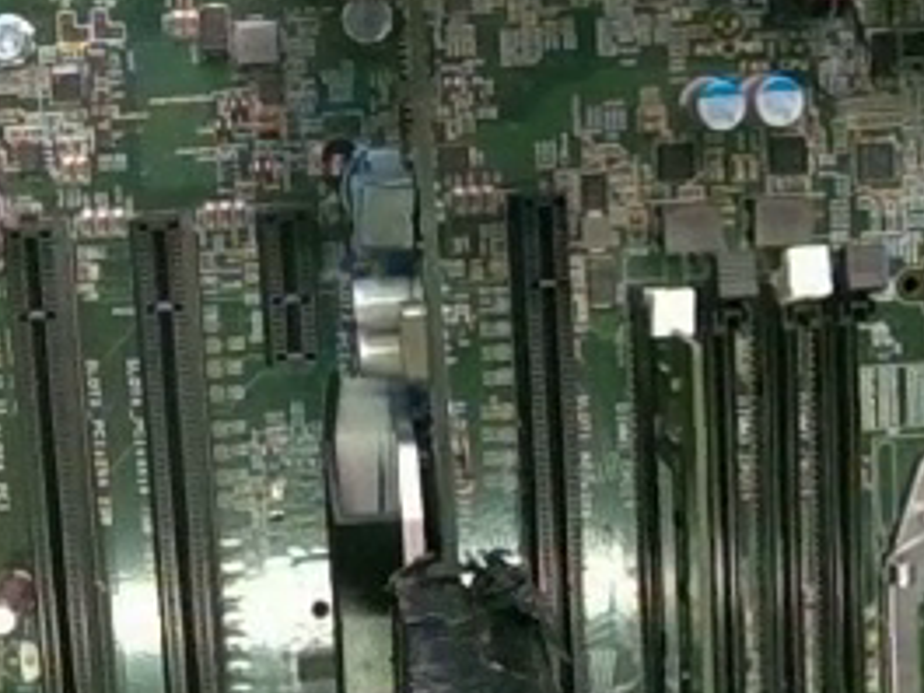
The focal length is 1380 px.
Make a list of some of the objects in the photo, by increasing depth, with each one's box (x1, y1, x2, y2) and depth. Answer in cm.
- blue capacitor: [752, 74, 808, 130]; 21.7 cm
- blue capacitor: [682, 77, 749, 133]; 21.9 cm
- black memory slot: [256, 206, 322, 364]; 22.4 cm

